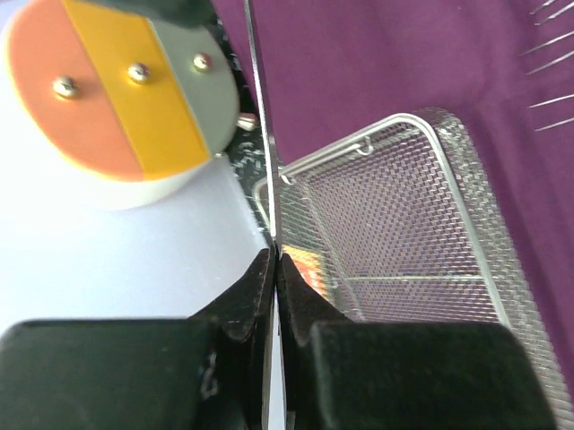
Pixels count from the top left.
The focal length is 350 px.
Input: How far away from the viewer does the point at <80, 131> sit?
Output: 35.2 cm
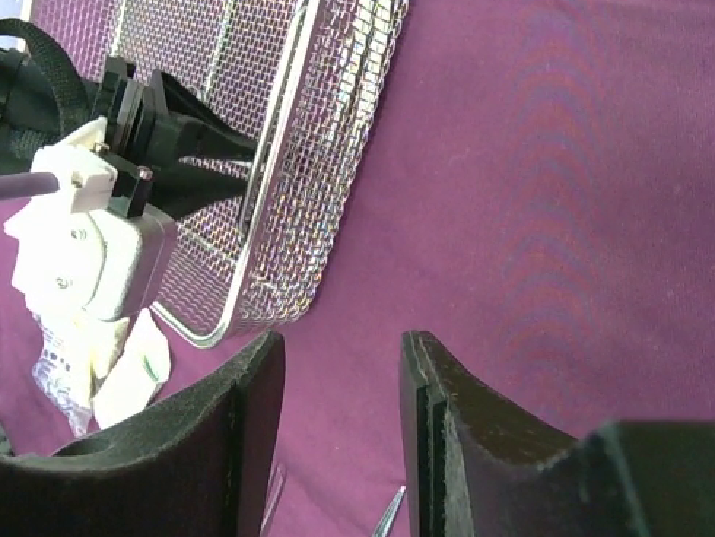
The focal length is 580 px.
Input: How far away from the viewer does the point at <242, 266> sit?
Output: 27.9 cm
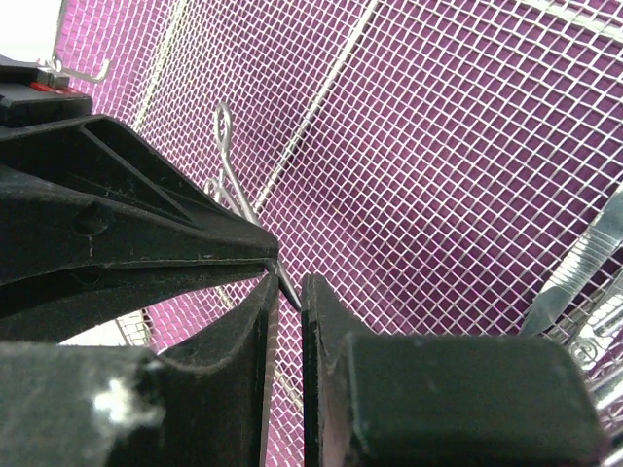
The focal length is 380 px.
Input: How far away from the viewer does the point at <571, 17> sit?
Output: 13.2 cm
